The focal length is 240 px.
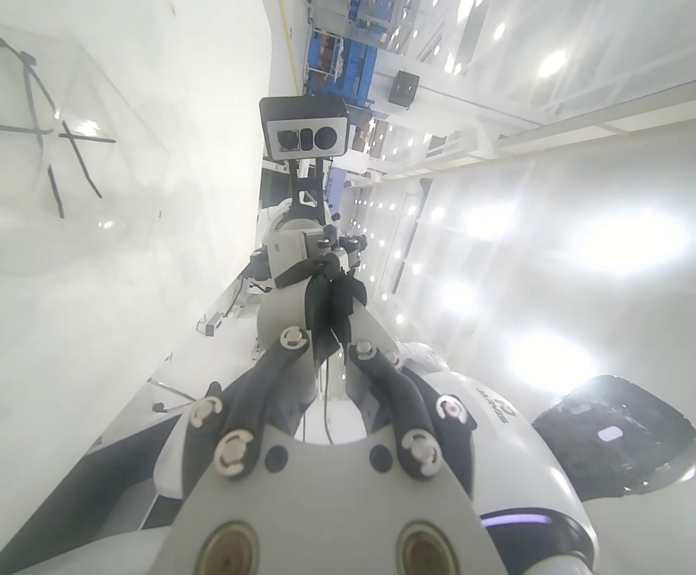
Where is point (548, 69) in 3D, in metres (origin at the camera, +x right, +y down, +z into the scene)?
(3.026, -3.041, 3.426)

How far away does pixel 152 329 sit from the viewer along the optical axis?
0.309m

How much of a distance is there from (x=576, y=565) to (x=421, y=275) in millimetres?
5636

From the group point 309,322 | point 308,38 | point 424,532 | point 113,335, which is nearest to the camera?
point 424,532

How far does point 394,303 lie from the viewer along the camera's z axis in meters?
6.314

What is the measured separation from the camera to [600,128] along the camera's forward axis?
3163 mm

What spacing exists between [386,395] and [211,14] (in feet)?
1.630

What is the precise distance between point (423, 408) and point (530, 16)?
19.626ft

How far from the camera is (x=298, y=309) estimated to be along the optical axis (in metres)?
0.118

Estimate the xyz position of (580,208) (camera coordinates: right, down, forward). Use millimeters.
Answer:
(3353, -1054, 3311)

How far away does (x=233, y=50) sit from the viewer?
1.319 ft

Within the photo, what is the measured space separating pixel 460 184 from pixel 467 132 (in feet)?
3.142

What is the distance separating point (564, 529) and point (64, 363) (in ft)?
1.923

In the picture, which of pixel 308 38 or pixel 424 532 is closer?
pixel 424 532

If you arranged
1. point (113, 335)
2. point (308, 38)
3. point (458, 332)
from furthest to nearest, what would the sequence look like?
point (458, 332)
point (308, 38)
point (113, 335)

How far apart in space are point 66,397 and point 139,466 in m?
0.439

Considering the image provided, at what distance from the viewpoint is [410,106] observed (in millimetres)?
4106

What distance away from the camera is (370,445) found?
0.205 feet

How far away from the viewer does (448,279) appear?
4.939m

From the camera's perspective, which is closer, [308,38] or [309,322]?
[309,322]

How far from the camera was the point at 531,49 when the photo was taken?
355.7 cm

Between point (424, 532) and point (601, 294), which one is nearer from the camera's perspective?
point (424, 532)

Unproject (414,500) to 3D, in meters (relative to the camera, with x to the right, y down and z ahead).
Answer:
(0.017, 0.045, 0.051)
